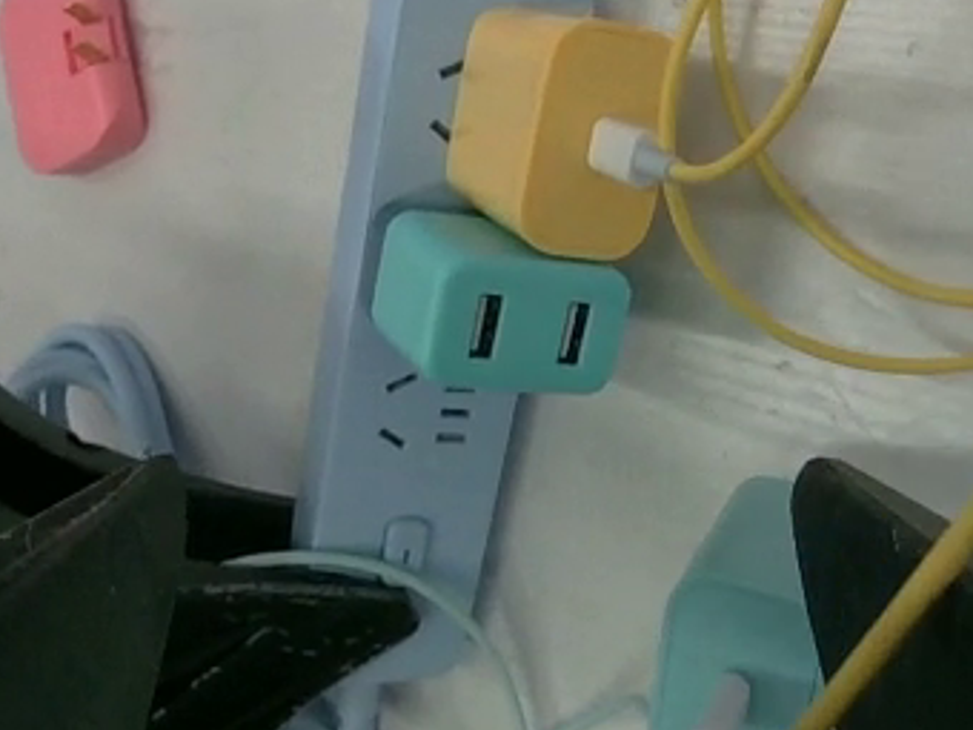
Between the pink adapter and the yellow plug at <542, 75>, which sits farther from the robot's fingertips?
pink adapter
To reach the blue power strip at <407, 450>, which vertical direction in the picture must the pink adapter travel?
down
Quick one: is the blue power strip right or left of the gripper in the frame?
left
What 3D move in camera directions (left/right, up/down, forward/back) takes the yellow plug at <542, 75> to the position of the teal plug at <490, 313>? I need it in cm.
left 0.9, then down 4.1, then forward 0.7
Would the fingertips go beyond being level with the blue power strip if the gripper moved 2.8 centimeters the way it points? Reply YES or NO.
NO
